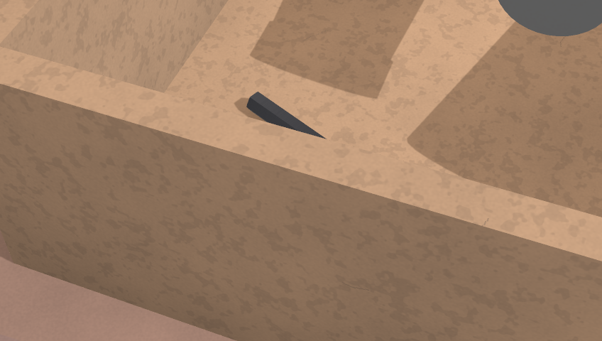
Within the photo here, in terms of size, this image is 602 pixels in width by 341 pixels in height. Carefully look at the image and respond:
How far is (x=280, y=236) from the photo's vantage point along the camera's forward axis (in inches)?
8.13

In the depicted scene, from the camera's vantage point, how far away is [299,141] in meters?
0.193

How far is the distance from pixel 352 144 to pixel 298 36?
0.052 m

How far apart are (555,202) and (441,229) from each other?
101mm

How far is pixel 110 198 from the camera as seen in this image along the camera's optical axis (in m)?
0.222

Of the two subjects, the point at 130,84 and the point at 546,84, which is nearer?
the point at 130,84

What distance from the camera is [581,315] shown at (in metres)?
0.187

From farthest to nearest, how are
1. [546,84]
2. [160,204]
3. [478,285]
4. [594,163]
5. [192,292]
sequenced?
1. [546,84]
2. [594,163]
3. [192,292]
4. [160,204]
5. [478,285]

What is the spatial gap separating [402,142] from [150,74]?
0.079 metres

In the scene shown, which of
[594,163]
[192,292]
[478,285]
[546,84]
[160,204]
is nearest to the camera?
[478,285]

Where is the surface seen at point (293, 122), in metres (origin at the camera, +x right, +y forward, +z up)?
(-0.002, 0.288, 0.014)

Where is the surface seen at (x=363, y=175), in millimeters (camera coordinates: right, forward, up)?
(12, 187, -1)

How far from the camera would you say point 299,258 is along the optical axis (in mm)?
210

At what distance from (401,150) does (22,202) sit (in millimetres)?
112

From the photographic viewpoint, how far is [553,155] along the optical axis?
286 mm

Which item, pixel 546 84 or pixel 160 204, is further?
pixel 546 84

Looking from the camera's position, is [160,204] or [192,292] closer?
[160,204]

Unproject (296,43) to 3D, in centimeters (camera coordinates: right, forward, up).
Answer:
(-0.2, 32.0, 4.2)

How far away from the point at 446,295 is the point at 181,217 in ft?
0.203

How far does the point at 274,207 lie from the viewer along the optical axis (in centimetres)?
20.0

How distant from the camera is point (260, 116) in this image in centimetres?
29.4

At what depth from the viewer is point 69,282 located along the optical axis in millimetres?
261

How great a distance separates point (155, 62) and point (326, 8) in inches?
2.76
